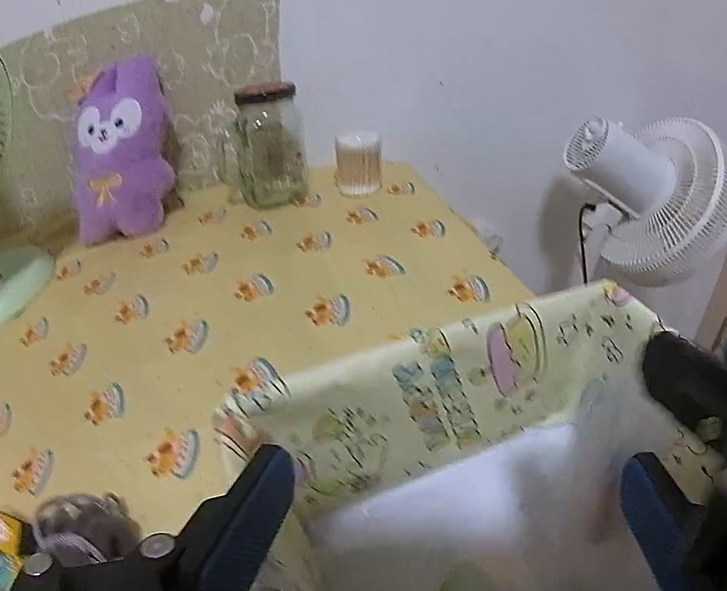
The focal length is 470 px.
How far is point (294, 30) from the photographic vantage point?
54.1cm

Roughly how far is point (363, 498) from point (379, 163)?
16.86 inches

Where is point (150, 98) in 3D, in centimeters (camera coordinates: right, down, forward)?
(-26.4, -23.3, 48.6)

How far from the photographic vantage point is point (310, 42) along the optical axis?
0.556 metres

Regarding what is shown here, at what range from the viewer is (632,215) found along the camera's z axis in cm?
61.4

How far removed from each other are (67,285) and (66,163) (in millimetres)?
221

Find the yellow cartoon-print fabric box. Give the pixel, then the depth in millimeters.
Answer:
[450, 394], 206 millimeters

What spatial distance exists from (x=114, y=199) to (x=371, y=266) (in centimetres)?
32.0

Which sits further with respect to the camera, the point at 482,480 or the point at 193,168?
the point at 193,168

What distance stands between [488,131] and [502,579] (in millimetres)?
649

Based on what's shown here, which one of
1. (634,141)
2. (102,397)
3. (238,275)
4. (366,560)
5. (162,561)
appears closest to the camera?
(162,561)

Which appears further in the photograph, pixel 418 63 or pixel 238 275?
pixel 418 63

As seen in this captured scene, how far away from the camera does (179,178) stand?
609mm

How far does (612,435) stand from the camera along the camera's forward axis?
204mm

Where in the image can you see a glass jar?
(271, 147)

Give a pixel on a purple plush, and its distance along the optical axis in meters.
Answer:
[119, 151], 0.474 meters

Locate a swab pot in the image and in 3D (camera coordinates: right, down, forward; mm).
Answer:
[358,166], at (-9, -154, 547)

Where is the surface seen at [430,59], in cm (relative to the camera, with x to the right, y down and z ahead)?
(8.2, -33.5, 60.2)

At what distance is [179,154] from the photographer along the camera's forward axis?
1.942 feet

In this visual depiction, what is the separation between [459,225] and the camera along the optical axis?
0.491 metres

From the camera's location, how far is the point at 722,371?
3.07 inches
